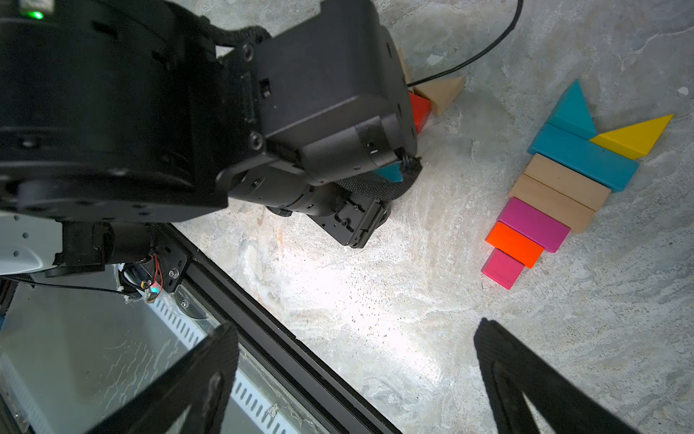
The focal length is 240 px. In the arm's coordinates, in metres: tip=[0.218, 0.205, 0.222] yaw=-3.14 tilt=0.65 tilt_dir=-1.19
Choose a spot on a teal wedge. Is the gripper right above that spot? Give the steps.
Teal wedge: at (573, 109)
Spot straight below the gripper: (401, 283)
Gap right in the picture ~ 0.178 m
Gap up in the picture ~ 0.173 m
Picture right, in the arm's axes = (cos(yaw), sin(yaw)) = (cos(-3.14), sin(-3.14)) = (-1.000, -0.002)
Picture up, in the arm's axes = (-sin(yaw), cos(yaw)) = (0.002, -1.000)
Move = gap right * picture right + gap up * picture up = 0.178 * (-1.000, -0.002) + 0.173 * (0.002, -1.000) = (-0.178, -0.173) m
Goal = tip + move = (0.218, 0.205) + (-0.178, -0.173) = (0.040, 0.032) m
Length of the move = sqrt((-0.178)**2 + (-0.173)**2) = 0.248 m
Lined up (within 0.02 m)? 0.248 >= 0.02, so no
